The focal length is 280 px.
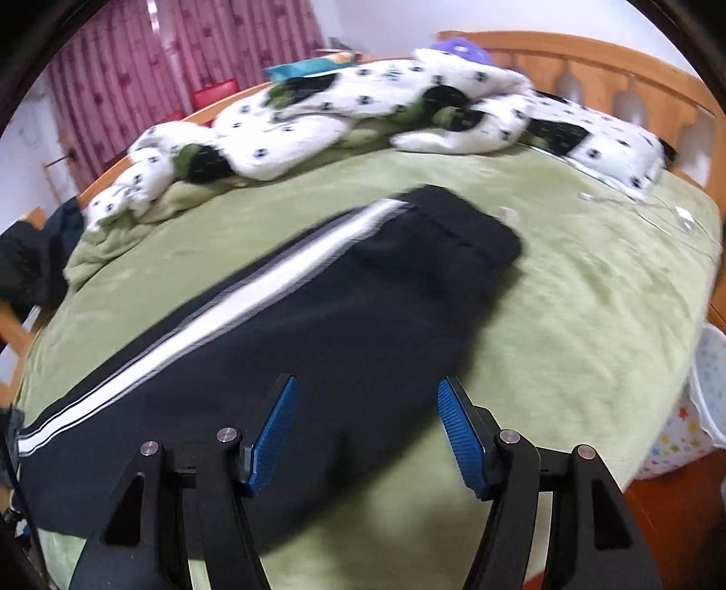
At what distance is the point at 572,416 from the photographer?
0.148 metres

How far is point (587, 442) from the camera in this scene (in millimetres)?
133

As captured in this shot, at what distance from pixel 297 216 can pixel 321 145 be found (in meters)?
0.255

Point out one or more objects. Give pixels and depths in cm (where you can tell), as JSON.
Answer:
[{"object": "bed", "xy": [567, 318], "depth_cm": 19.9}, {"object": "pants", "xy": [318, 327], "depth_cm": 21.2}, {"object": "dark garment", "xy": [32, 259]}]

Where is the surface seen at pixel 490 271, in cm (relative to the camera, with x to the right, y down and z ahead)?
(10.4, -3.3, 22.1)

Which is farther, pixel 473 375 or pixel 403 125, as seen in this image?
pixel 403 125

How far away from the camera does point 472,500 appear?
0.132 meters

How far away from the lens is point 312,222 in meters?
0.393

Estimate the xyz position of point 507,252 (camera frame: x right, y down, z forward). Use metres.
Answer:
(0.130, -0.054, 0.235)

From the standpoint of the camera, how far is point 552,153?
1.549 feet

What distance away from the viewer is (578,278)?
22.4cm

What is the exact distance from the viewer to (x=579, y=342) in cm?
18.2

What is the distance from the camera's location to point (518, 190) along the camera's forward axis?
1.181ft

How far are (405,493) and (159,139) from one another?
0.890m

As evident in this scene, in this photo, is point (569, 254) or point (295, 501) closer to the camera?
point (295, 501)

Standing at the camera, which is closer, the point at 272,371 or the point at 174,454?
the point at 174,454

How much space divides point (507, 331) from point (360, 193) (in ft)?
1.081

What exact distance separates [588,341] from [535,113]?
703 millimetres
